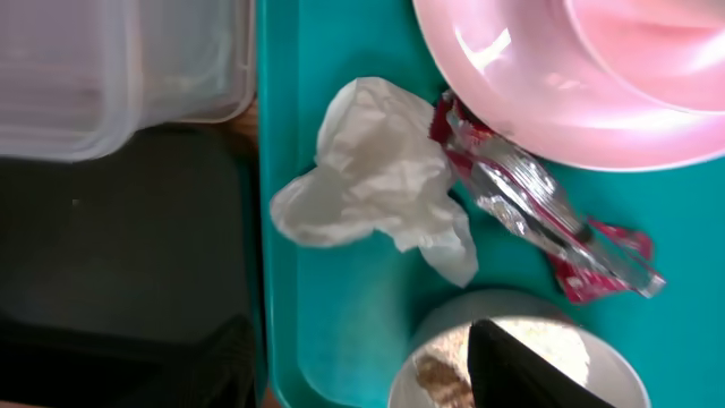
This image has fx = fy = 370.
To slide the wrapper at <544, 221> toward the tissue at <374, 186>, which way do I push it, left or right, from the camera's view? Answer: Left.
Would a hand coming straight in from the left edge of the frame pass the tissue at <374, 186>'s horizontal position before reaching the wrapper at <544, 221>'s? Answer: Yes.
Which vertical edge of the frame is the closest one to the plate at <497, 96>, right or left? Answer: Right.
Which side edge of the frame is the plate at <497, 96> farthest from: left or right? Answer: Left.
